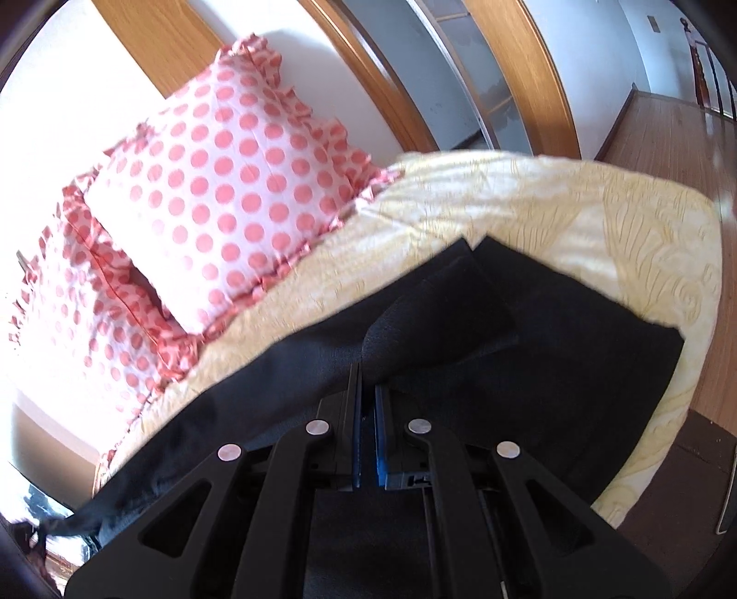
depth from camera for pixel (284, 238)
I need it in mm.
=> roughly 392 millimetres
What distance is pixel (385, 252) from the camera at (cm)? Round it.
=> roughly 29 centimetres
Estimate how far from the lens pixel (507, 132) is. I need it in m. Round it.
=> roughly 1.27 metres
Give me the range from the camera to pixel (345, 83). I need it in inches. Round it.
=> roughly 20 inches
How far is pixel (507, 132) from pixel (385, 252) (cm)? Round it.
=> roughly 154 centimetres
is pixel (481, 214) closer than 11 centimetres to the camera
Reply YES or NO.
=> NO
